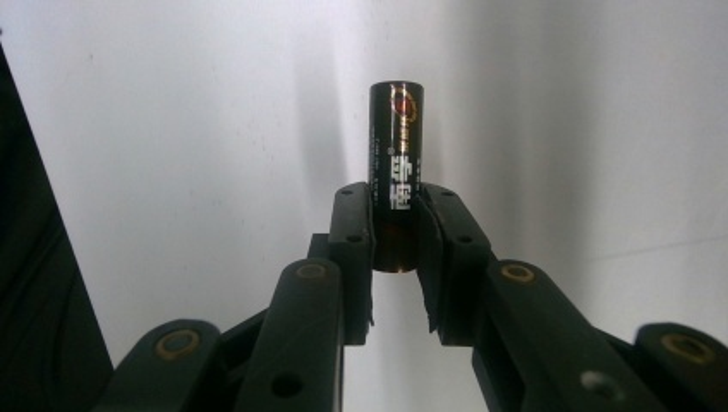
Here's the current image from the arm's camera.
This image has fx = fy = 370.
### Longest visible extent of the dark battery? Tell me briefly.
Somewhere around 1.8 inches.

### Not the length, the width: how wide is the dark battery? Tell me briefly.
Just about 0.5 inches.

